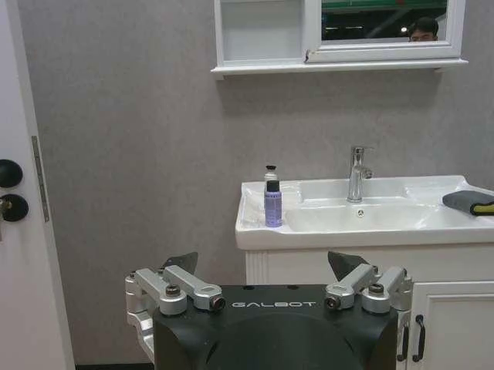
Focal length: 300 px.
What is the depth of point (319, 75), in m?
1.052
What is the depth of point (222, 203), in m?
1.140
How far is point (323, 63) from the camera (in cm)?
94.2
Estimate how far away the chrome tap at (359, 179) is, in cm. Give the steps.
True size ≈ 19.3 cm
Edges: (358, 202), (363, 146)
Size in the image = sqrt((363 - 358)^2 + (202 - 146)^2) = 56 px
Distance from the camera = focal length * true size / size in the image = 300 * 19.3 / 56 = 103.4 cm
